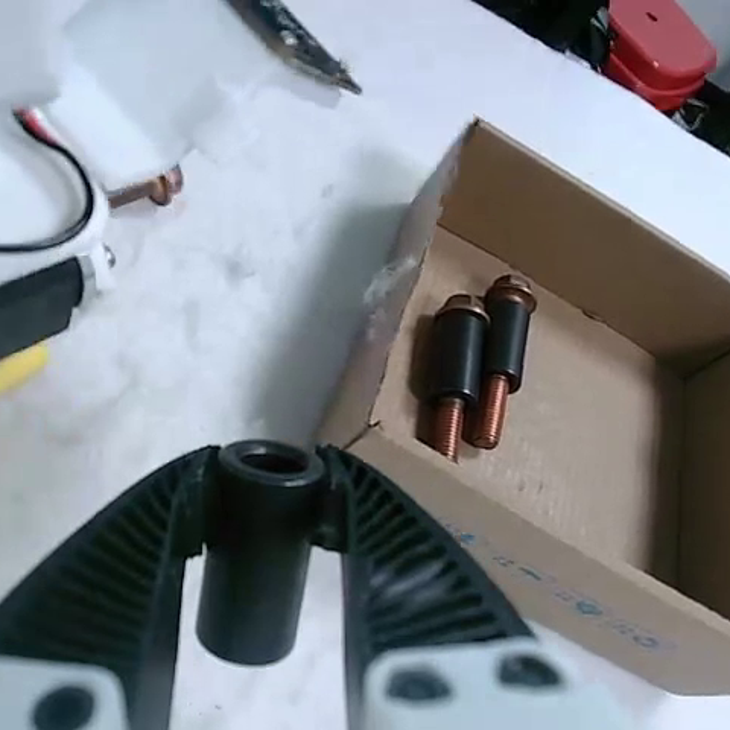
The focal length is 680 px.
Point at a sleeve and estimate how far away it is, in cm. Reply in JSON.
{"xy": [254, 571], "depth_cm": 12.2}
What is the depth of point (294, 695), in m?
0.189
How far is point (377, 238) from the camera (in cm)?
28.4
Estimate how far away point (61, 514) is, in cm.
19.0
